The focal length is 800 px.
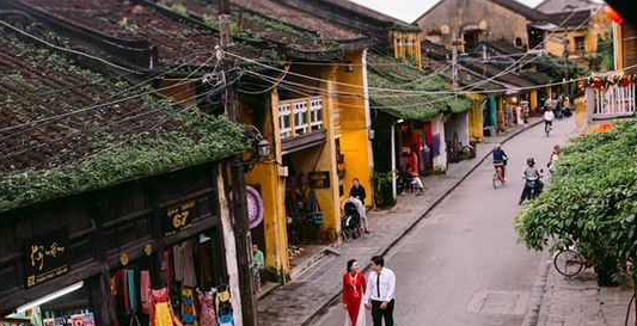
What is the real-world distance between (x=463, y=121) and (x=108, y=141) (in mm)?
34118

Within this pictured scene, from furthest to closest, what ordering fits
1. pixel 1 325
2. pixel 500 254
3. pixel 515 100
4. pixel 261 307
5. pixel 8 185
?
pixel 515 100
pixel 500 254
pixel 261 307
pixel 1 325
pixel 8 185

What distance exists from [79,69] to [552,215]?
9248 mm

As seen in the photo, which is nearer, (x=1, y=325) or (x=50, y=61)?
(x=1, y=325)

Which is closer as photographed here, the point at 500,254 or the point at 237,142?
the point at 237,142

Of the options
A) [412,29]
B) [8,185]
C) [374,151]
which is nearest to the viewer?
[8,185]

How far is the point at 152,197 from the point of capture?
43.1 ft

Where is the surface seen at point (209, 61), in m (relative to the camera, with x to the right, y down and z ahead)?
(-2.20, -2.06, 16.03)

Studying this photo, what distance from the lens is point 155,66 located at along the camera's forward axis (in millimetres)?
15448

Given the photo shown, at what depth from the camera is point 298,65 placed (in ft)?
76.2

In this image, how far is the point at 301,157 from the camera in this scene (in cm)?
2490

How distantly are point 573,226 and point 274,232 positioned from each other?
1098cm

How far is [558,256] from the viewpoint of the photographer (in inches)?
822

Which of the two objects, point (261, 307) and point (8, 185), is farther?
point (261, 307)

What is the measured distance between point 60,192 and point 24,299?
147cm

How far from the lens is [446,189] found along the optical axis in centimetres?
3411

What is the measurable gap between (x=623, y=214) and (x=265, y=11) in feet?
72.3

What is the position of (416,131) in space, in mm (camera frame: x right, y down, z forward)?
(4429, -1410, 36459)

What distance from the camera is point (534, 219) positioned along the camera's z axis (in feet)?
34.3

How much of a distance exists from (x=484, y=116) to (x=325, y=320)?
39631mm

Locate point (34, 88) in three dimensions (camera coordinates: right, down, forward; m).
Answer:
(-4.77, -1.24, 13.09)

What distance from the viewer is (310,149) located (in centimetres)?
2472

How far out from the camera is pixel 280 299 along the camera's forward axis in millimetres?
18893
